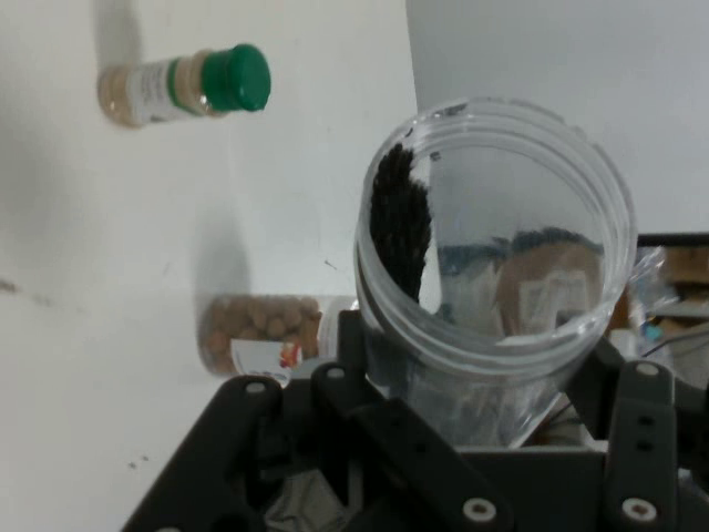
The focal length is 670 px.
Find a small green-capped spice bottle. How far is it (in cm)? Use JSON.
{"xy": [207, 83], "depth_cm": 36.9}
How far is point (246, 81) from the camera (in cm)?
36.7
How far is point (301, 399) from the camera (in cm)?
14.8
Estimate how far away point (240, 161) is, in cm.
52.1
